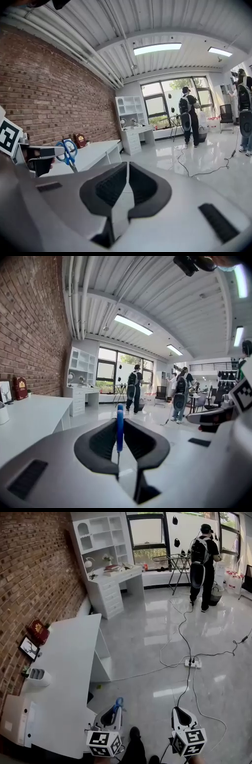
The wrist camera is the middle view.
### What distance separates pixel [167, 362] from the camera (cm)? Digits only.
482.5

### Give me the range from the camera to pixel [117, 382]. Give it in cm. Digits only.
361.6

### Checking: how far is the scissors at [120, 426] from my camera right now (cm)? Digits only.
9.2

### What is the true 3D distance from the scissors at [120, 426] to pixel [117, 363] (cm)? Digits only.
365.5

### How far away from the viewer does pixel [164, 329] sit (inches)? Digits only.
75.3

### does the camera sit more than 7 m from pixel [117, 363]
no

